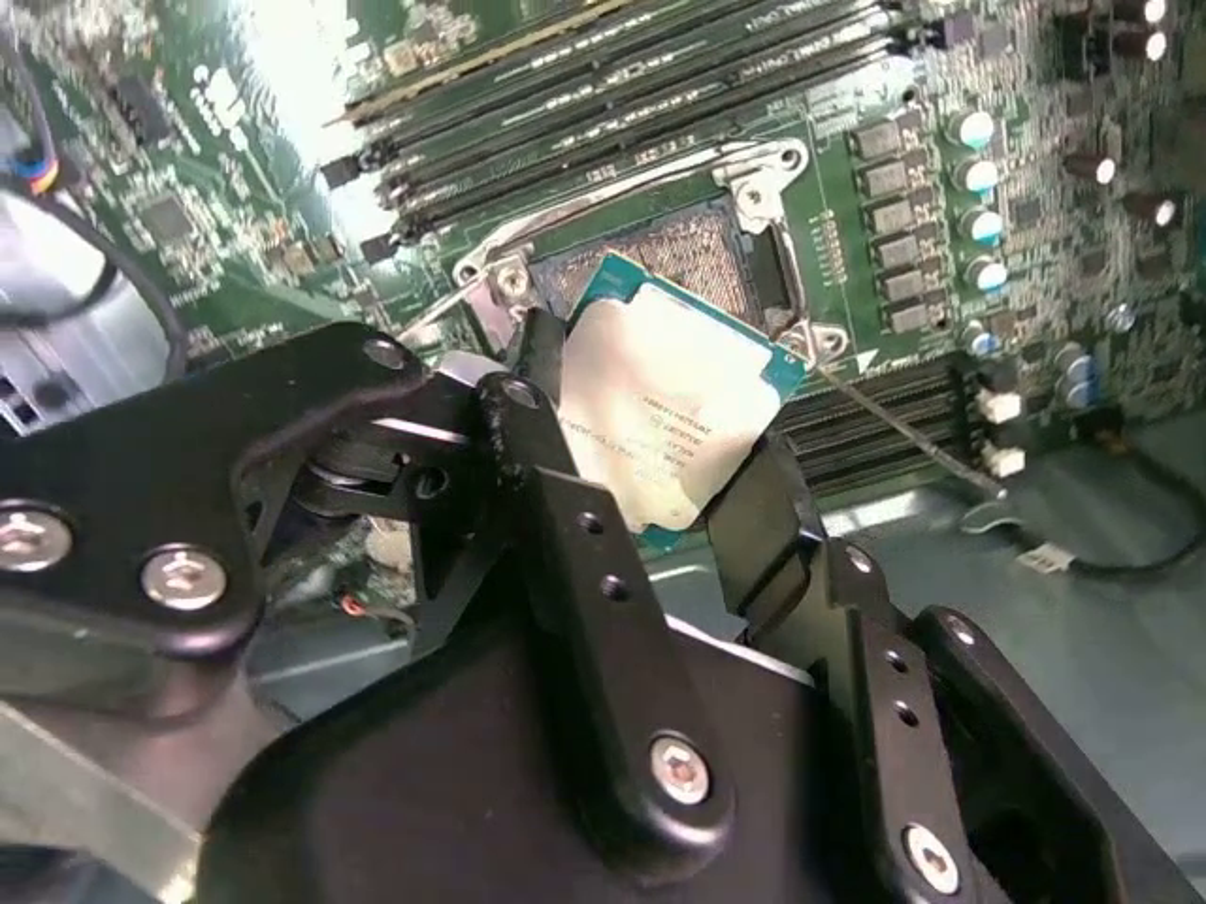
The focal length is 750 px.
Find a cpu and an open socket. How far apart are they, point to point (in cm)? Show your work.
Cpu: pixel (668, 420), depth ≈ 14.5 cm
Open socket: pixel (684, 255), depth ≈ 21.1 cm
Offset in the image plane ≈ 5.0 cm
Depth offset = 21.1 − 14.5 = 6.6 cm
Total distance = √(offset in the image plane² + depth offset²) = √(5.0² + 6.6²) = 8.3 cm
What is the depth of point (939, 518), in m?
0.247
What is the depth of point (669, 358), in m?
0.139
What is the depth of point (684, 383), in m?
0.141
